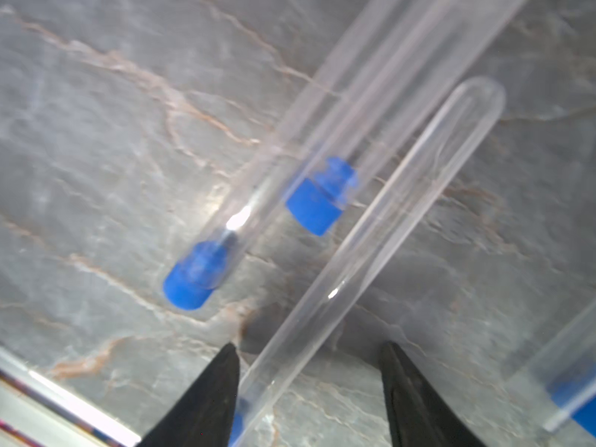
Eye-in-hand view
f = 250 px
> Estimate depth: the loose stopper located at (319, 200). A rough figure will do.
78 millimeters
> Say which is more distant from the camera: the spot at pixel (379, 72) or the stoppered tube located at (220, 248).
The stoppered tube located at (220, 248)
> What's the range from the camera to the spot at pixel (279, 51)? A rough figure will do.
75 millimeters
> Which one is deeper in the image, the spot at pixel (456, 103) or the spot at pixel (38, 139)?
The spot at pixel (38, 139)
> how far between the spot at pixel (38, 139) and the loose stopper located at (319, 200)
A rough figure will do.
102 millimeters
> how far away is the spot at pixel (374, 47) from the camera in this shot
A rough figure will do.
72 millimeters
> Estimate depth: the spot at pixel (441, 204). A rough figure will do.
80 millimeters
